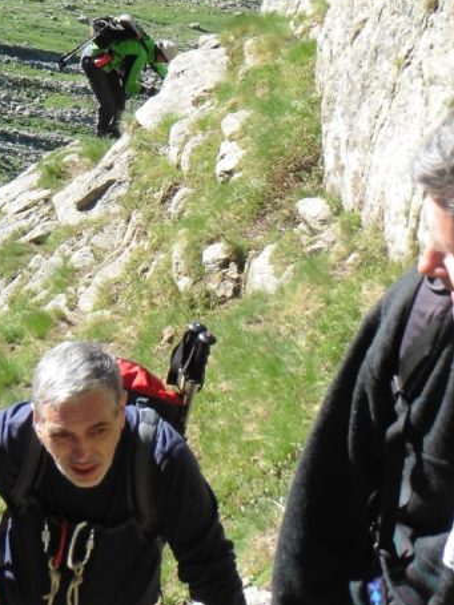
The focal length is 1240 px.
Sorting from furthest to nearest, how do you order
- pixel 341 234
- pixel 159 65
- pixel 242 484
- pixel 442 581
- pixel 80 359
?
1. pixel 159 65
2. pixel 341 234
3. pixel 242 484
4. pixel 80 359
5. pixel 442 581

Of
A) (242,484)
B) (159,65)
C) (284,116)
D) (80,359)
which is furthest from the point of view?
(159,65)

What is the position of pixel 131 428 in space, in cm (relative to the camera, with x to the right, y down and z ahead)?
(-43, 57, 561)

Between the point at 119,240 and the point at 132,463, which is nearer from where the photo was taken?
the point at 132,463

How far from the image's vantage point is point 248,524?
9846mm

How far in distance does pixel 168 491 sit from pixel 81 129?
64.7 metres

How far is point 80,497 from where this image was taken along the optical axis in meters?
5.62

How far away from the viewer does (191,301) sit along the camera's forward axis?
48.7 ft

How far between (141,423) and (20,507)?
2.26 ft

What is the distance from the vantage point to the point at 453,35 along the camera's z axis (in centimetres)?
1278

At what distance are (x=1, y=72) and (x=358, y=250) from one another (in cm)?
6435

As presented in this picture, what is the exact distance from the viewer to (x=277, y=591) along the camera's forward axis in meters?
4.58

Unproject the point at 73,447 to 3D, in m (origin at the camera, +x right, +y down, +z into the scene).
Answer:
(-0.65, 0.62, 5.32)

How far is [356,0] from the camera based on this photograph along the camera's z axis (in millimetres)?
17178

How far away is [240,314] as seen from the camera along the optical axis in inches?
533

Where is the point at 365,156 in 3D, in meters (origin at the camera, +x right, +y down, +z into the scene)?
(1.55, -1.65, 13.91)

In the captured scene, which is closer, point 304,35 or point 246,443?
point 246,443

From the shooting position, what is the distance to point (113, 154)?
21.2m

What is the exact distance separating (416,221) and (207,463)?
2.96 metres

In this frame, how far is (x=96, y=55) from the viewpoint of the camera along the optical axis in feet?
71.6

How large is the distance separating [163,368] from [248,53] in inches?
354

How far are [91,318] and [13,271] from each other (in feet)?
15.8

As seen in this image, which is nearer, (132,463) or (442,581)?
(442,581)
